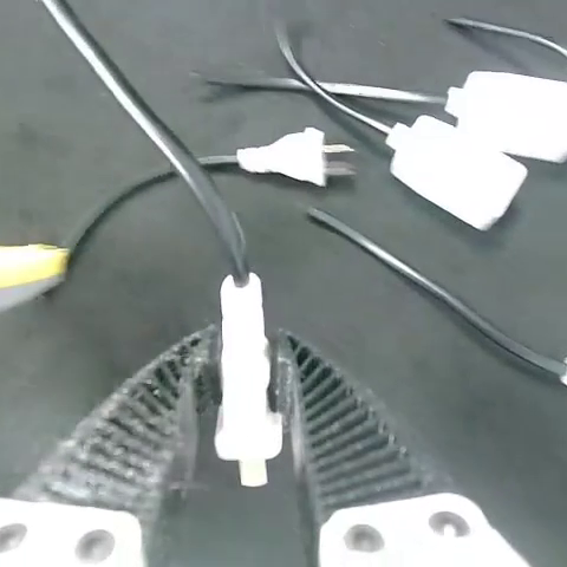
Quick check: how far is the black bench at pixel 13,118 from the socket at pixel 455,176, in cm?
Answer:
About 23.3 centimetres.
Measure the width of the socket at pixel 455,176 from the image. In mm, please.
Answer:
About 34 millimetres.
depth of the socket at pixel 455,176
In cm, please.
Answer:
About 24.1 centimetres.
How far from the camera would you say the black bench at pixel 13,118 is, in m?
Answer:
About 0.294 metres.
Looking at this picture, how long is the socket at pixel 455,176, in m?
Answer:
About 0.065 metres.
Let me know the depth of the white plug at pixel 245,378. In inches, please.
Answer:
About 4.9 inches.
